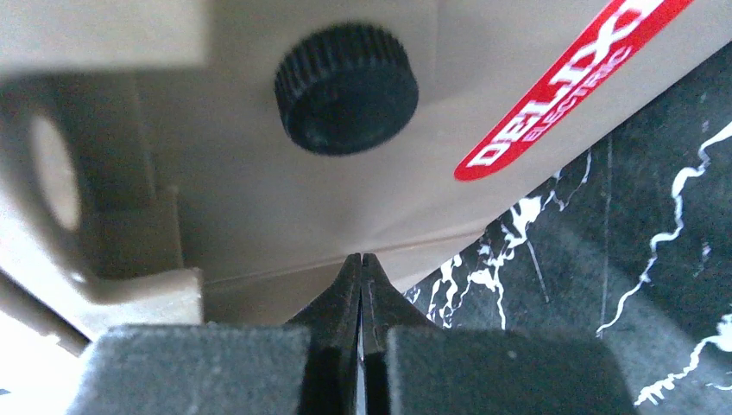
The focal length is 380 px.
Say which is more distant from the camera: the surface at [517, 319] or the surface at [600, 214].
The surface at [517, 319].
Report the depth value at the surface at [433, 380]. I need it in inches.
1.2 inches.
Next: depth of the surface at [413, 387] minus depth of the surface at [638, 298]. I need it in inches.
-4.6 inches.
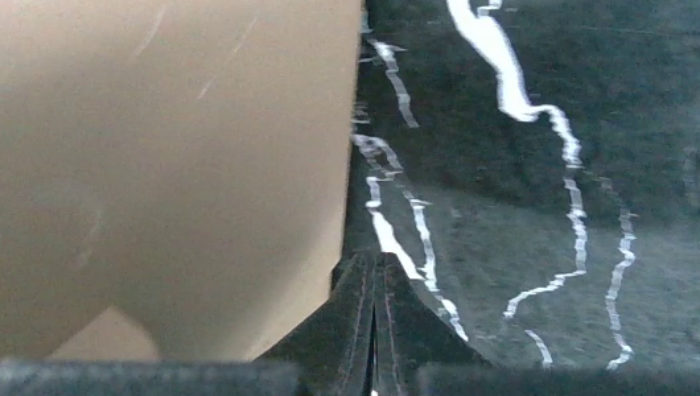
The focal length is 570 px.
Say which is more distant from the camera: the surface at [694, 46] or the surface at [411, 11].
The surface at [411, 11].
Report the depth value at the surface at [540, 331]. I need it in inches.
7.0 inches.
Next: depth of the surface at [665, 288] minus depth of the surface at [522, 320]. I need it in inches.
-1.3 inches.
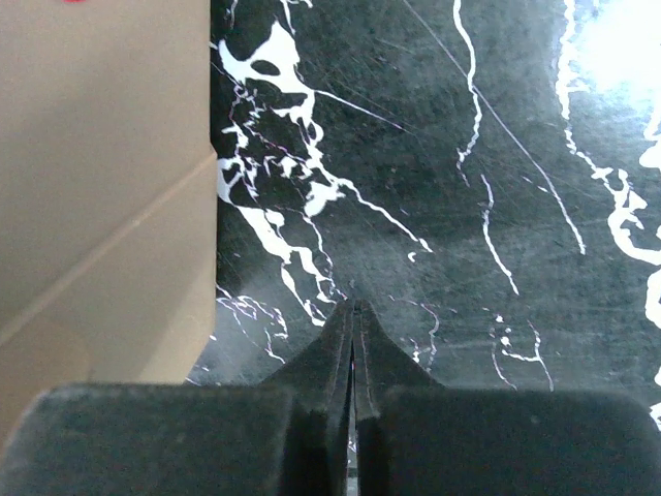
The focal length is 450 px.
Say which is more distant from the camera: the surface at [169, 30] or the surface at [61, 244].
The surface at [169, 30].
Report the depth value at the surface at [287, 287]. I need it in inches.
8.2 inches.
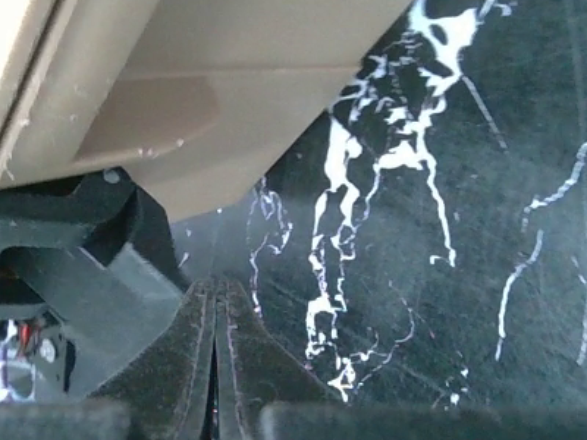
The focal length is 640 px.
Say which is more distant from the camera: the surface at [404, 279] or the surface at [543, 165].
The surface at [404, 279].
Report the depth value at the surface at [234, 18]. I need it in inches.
7.0 inches.
